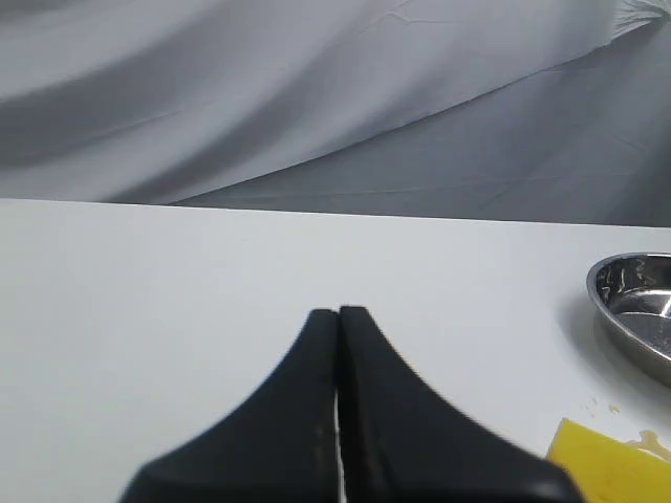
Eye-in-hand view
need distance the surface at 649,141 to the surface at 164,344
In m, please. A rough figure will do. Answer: I'd say 1.11 meters.
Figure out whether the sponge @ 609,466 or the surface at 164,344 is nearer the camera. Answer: That's the sponge @ 609,466.
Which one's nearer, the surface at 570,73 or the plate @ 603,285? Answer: That's the plate @ 603,285.
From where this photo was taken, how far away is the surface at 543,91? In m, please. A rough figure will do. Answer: Depth: 1.07 meters.
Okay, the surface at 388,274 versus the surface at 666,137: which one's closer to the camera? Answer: Looks like the surface at 388,274.
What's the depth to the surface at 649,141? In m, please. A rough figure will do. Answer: Depth: 1.13 meters.
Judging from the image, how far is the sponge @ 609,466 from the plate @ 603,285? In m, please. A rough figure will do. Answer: The distance is about 0.28 meters.
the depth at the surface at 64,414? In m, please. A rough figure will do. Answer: Somewhere near 0.36 meters.
